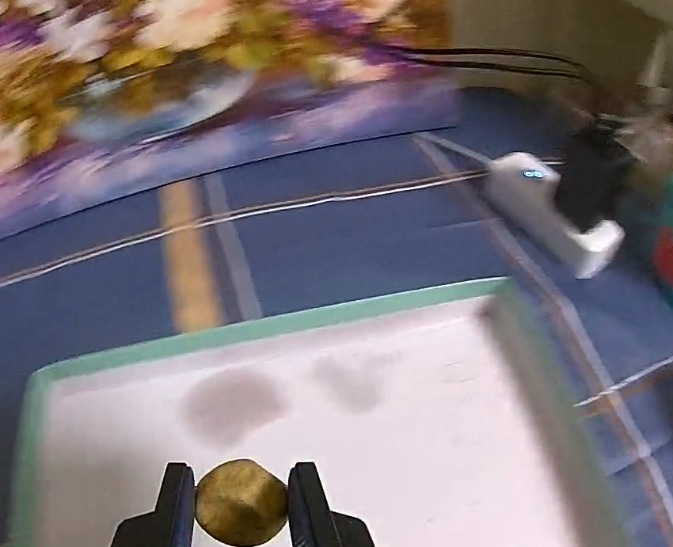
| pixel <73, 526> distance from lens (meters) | 0.20 |
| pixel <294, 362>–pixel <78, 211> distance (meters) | 0.26 |
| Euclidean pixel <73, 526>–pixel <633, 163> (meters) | 0.41 |
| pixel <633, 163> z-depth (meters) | 0.29 |
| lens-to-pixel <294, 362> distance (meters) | 0.28 |
